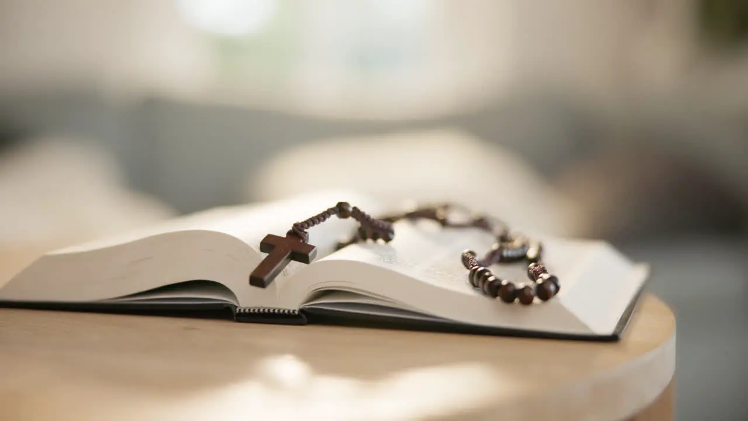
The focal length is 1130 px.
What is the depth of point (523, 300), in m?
0.481
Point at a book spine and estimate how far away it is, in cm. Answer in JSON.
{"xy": [269, 316], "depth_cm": 51.2}
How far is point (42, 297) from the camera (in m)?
0.543
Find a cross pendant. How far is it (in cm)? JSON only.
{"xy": [280, 257], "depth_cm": 50.8}
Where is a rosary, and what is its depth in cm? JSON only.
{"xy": [386, 233], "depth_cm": 55.6}
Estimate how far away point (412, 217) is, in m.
0.629
